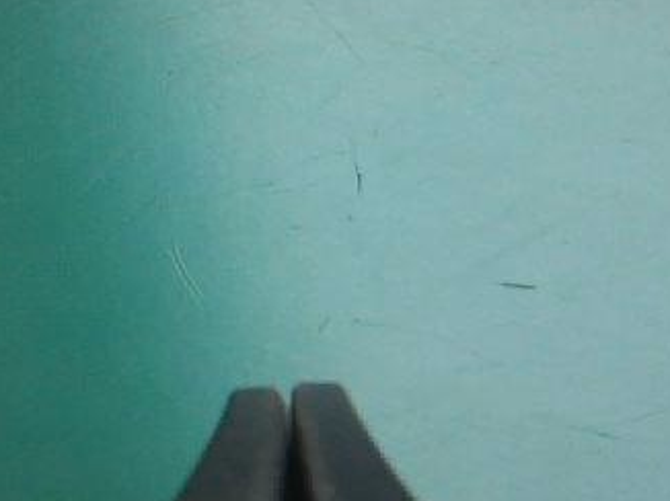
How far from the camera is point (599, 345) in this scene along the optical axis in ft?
0.867

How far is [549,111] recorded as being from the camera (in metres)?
0.291

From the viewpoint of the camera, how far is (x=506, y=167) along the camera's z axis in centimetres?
28.4

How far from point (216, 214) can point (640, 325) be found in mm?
114

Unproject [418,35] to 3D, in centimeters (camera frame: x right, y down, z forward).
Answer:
(2.5, -6.4, 30.1)

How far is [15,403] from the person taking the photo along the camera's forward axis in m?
0.256

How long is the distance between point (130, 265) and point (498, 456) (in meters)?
0.106

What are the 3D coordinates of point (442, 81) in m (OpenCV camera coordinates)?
(0.031, -0.049, 0.295)

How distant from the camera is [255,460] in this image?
0.097 m

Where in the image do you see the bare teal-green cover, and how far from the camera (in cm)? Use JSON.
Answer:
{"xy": [553, 60], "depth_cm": 29.8}

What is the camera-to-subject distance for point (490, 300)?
0.881 ft

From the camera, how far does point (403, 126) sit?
0.289 m

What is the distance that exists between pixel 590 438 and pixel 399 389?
4.7 cm

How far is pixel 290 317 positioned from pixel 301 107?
64 millimetres

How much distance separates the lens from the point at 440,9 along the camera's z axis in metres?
0.305
